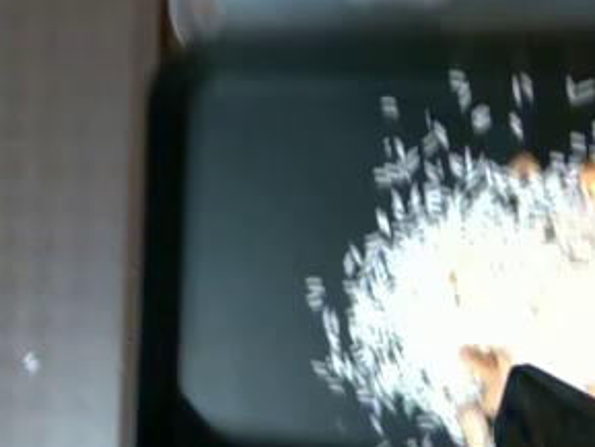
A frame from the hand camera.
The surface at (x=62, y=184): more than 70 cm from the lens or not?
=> No.
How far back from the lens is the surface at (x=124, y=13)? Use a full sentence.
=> Along the camera's viewing axis, the surface at (x=124, y=13) is 28.4 cm out.
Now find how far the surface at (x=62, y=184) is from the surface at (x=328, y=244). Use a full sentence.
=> Going straight from the surface at (x=328, y=244) to the surface at (x=62, y=184) covers 11.9 cm.
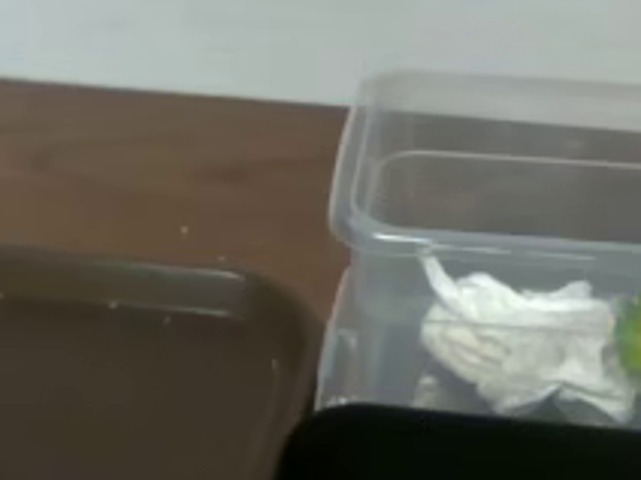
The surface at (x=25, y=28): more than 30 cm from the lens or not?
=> Yes.
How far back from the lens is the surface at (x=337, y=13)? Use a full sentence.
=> Along the camera's viewing axis, the surface at (x=337, y=13) is 59.3 cm out.
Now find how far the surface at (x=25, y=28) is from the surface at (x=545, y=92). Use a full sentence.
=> Going straight from the surface at (x=545, y=92) to the surface at (x=25, y=28) covers 37.2 cm.
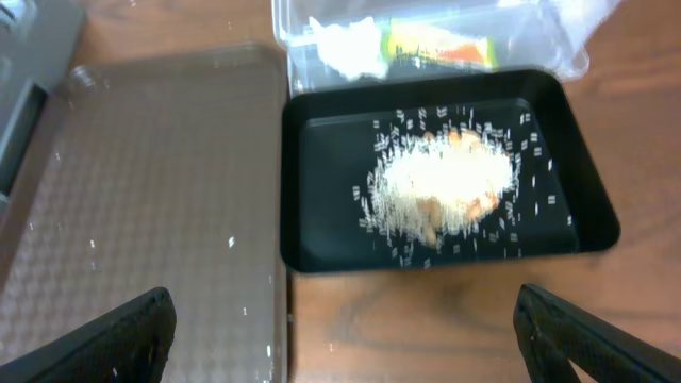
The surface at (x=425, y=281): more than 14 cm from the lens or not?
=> Yes.
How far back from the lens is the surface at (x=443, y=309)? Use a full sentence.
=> Along the camera's viewing axis, the surface at (x=443, y=309) is 29.2 cm out.
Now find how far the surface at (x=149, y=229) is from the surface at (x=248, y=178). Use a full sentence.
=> Going straight from the surface at (x=248, y=178) to the surface at (x=149, y=229) covers 11.1 cm.
